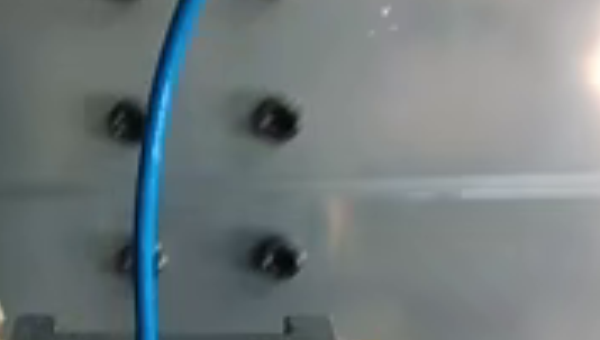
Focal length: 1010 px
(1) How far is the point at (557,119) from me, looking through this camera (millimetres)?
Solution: Close to 218 millimetres.
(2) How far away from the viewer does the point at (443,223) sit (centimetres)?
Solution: 22.0 centimetres from the camera.
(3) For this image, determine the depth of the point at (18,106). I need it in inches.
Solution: 8.4 inches or so.
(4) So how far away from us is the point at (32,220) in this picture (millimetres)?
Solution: Looks like 216 millimetres.
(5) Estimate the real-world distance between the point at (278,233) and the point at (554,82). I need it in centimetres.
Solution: I get 6.3 centimetres.
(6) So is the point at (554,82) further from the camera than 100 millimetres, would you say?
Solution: yes
